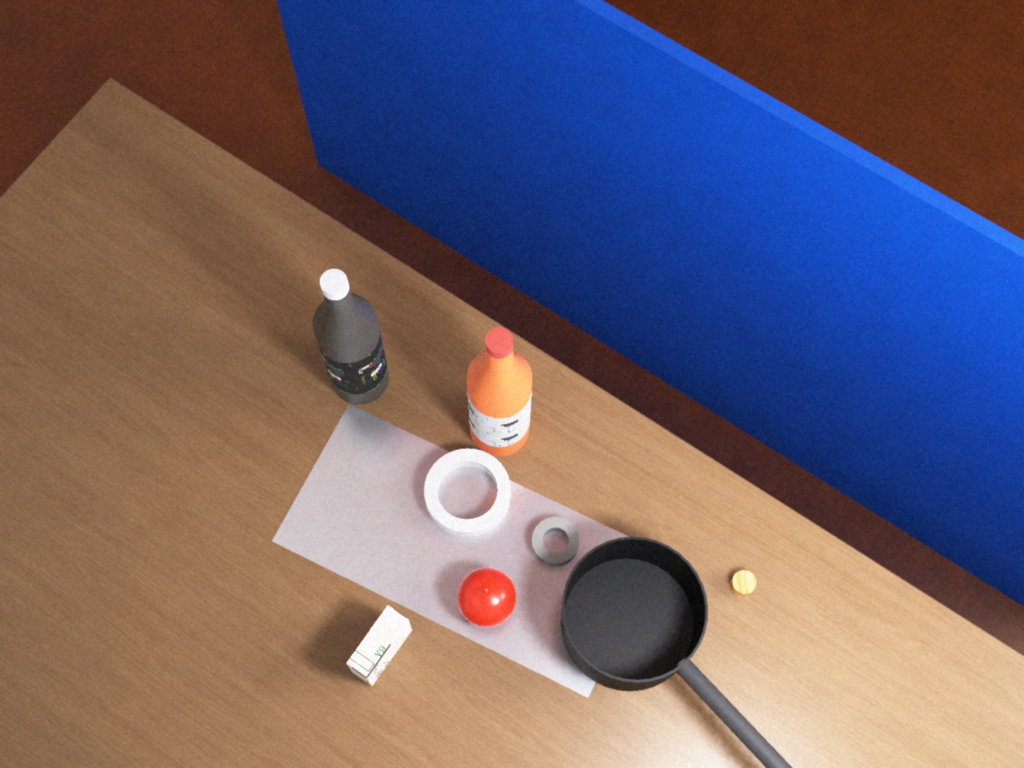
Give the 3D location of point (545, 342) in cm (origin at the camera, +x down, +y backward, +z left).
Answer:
(-8.0, -263.1, -6.4)

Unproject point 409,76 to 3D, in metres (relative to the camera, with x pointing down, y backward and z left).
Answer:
(-0.490, -2.186, 0.163)

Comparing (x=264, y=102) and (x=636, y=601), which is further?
(x=264, y=102)

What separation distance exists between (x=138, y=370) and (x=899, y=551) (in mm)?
1424

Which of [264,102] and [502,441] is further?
[264,102]

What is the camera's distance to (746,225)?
1.936 metres

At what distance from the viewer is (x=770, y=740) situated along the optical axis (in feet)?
5.350

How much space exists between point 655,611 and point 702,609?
0.282 ft

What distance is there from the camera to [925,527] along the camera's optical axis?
2434 mm

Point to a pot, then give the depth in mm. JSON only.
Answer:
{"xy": [645, 627], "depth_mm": 1671}

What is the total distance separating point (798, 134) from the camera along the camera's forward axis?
167.9cm

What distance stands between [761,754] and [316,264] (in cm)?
85.0

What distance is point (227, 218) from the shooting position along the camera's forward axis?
1.864 meters

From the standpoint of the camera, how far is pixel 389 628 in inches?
62.96

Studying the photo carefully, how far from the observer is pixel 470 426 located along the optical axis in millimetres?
1726

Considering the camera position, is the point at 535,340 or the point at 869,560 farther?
the point at 535,340

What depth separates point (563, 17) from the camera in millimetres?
1778

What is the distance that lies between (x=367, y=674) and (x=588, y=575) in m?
0.301
